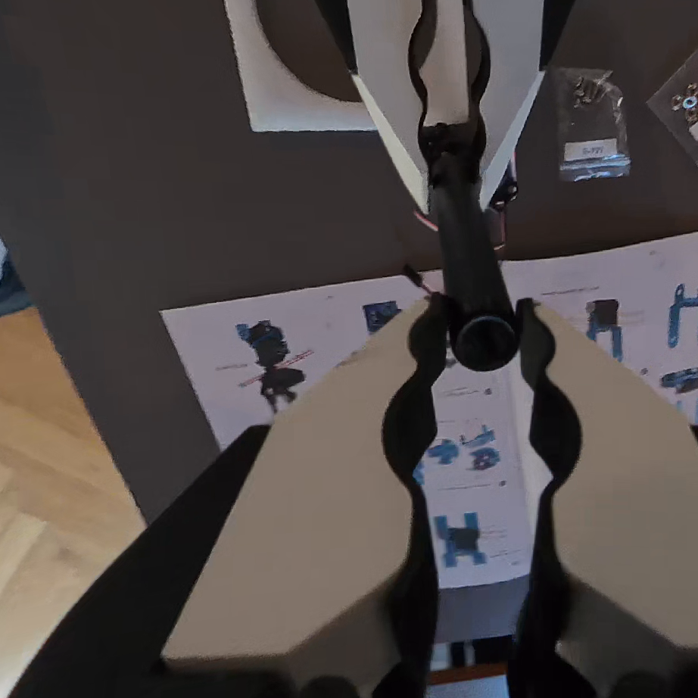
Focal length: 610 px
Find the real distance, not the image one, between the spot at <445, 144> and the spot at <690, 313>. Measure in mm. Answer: About 202 millimeters
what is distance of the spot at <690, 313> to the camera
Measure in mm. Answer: About 369 millimeters
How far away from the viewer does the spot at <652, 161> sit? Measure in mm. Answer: About 333 millimeters
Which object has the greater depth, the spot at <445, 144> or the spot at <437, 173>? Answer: The spot at <445, 144>
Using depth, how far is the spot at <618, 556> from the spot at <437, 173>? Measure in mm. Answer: About 208 millimeters
